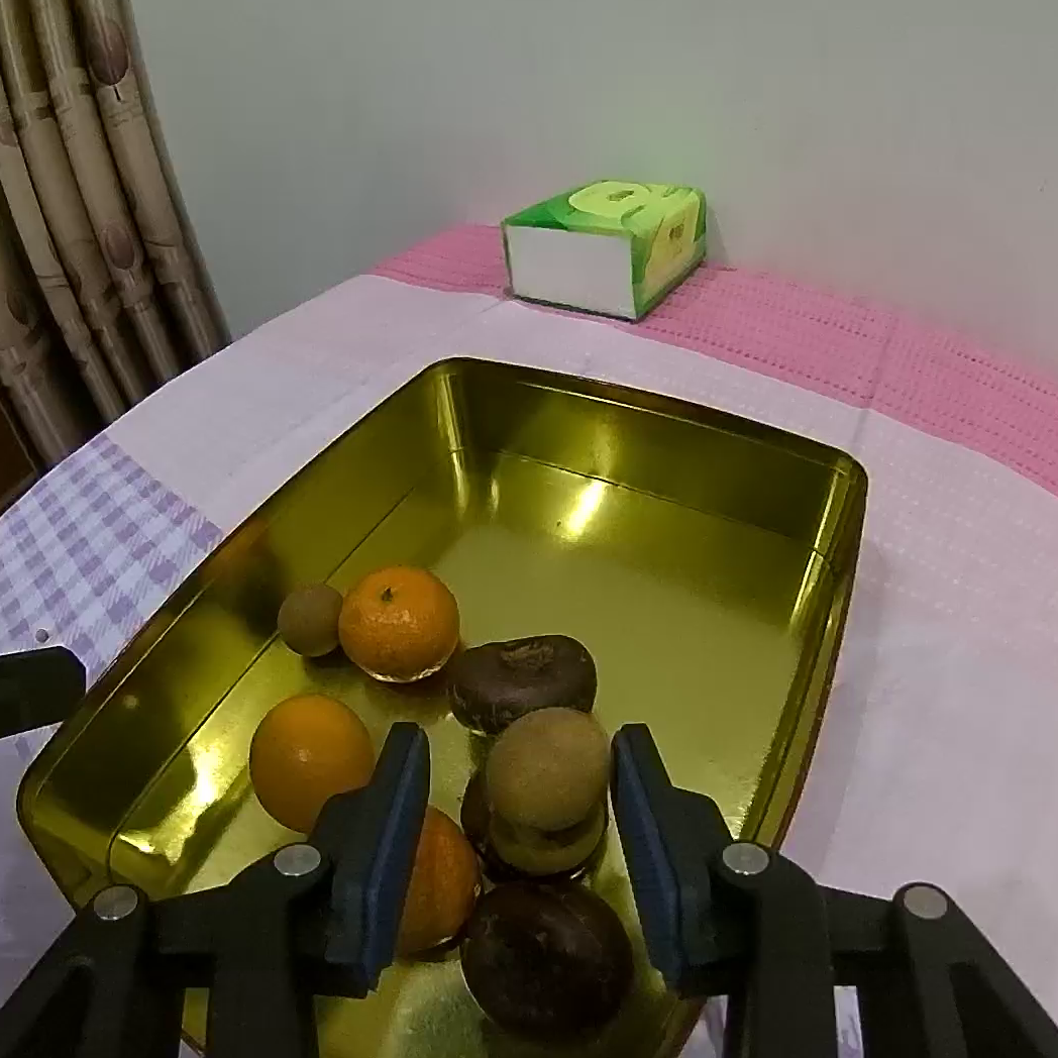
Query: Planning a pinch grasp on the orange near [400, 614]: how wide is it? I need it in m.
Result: It's about 0.037 metres across.
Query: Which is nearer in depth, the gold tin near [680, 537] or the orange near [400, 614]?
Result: The orange sits closer.
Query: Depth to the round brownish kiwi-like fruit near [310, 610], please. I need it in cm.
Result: Roughly 19.8 centimetres.
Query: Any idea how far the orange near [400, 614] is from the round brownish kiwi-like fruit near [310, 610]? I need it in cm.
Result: approx 3.6 centimetres
